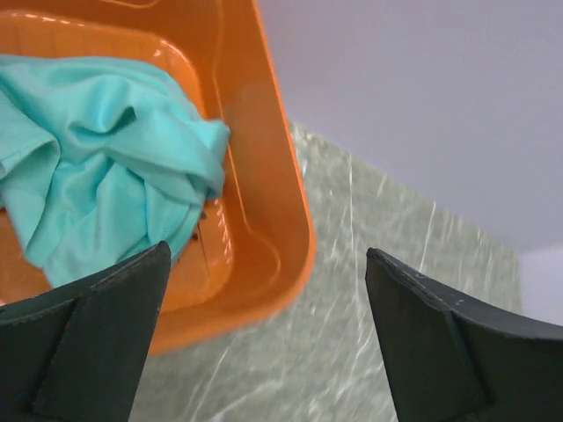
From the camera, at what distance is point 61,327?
76mm

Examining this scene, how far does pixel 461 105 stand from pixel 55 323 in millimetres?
551

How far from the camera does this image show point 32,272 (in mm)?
316

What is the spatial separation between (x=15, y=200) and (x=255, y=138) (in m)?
0.230

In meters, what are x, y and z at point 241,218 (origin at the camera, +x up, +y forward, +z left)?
(-0.006, 0.405, 0.045)

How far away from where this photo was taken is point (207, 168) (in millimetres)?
350

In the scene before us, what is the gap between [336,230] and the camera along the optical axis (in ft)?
1.833

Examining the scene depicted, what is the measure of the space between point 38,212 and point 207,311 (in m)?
0.178

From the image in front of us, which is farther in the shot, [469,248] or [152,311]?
[469,248]

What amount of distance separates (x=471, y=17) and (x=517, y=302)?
69.7cm

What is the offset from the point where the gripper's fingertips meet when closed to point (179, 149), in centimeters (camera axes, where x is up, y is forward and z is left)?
(7.9, 18.1, 9.0)

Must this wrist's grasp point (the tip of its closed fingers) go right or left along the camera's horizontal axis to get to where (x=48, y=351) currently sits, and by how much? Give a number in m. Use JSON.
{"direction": "left", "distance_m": 0.044}

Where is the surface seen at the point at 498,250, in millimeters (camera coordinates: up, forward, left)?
(-88, 818, -523)

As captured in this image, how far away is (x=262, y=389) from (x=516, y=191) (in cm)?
58.5

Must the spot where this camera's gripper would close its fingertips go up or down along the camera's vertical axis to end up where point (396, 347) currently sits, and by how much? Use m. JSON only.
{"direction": "down", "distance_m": 0.025}

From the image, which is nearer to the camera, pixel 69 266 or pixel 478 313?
pixel 478 313

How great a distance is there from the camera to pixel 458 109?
500mm

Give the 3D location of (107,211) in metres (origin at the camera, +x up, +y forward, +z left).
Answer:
(0.002, 0.325, 0.164)

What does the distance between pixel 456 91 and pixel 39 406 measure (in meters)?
0.539

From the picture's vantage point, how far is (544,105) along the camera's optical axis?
46.9 cm

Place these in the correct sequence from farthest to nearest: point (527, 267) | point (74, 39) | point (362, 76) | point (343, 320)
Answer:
1. point (527, 267)
2. point (343, 320)
3. point (362, 76)
4. point (74, 39)

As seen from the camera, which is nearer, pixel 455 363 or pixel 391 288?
pixel 455 363

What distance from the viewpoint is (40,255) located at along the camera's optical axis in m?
0.310

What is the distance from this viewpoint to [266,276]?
34.0cm

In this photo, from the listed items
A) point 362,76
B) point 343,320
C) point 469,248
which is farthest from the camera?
point 469,248

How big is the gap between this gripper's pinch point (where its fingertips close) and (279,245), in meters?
0.198

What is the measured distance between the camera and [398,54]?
17.27 inches
